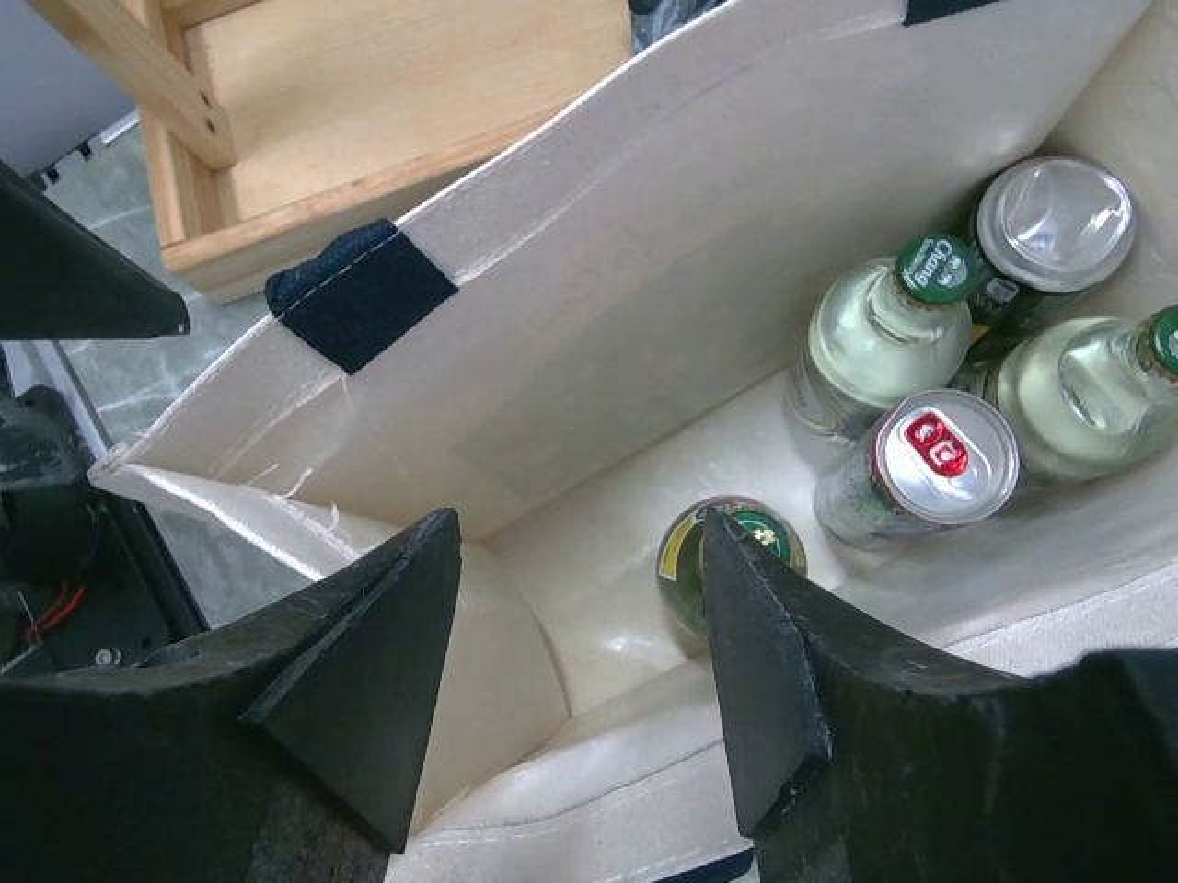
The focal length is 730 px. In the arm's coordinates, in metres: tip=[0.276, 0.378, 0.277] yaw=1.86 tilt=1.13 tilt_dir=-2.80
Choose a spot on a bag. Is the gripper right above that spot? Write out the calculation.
Bag: at (612, 286)
Spot straight below the gripper: (657, 590)
Gap right in the image ≈ 0.000 m
Gap up in the image ≈ 0.087 m
Image right, in the arm's axes = (cos(yaw), sin(yaw)) = (cos(1.86), sin(1.86)) = (-0.285, 0.958)
Image up, in the arm's axes = (-sin(yaw), cos(yaw)) = (-0.958, -0.285)
Move = gap right × image right + gap up × image up = 0.000 × (-0.285, 0.958) + 0.087 × (-0.958, -0.285) = (-0.083, -0.025) m
New position = tip + move = (0.276, 0.378) + (-0.083, -0.025) = (0.193, 0.353) m
Distance to move = √((-0.083)² + (-0.025)²) = 0.087 m
Lined up (within 0.02 m)? 0.087 ≥ 0.02, so no
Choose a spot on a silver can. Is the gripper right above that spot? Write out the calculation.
Silver can: at (934, 468)
Spot straight below the gripper: (657, 590)
Gap right in the image ≈ 0.112 m
Gap up in the image ≈ 0.037 m
Image right, in the arm's axes = (cos(yaw), sin(yaw)) = (cos(1.86), sin(1.86)) = (-0.285, 0.958)
Image up, in the arm's axes = (-sin(yaw), cos(yaw)) = (-0.958, -0.285)
Move = gap right × image right + gap up × image up = 0.112 × (-0.285, 0.958) + 0.037 × (-0.958, -0.285) = (-0.067, 0.097) m
New position = tip + move = (0.276, 0.378) + (-0.067, 0.097) = (0.209, 0.475) m
Distance to move = √((-0.067)² + 0.097²) = 0.118 m
Lined up (within 0.02 m)? 0.118 ≥ 0.02, so no
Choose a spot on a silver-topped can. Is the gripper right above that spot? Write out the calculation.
Silver-topped can: at (1053, 225)
Spot straight below the gripper: (657, 590)
Gap right in the image ≈ 0.159 m
Gap up in the image ≈ 0.123 m
Image right, in the arm's axes = (cos(yaw), sin(yaw)) = (cos(1.86), sin(1.86)) = (-0.285, 0.958)
Image up, in the arm's axes = (-sin(yaw), cos(yaw)) = (-0.958, -0.285)
Move = gap right × image right + gap up × image up = 0.159 × (-0.285, 0.958) + 0.123 × (-0.958, -0.285) = (-0.163, 0.117) m
New position = tip + move = (0.276, 0.378) + (-0.163, 0.117) = (0.113, 0.495) m
Distance to move = √((-0.163)² + 0.117²) = 0.201 m
Lined up (within 0.02 m)? 0.201 ≥ 0.02, so no
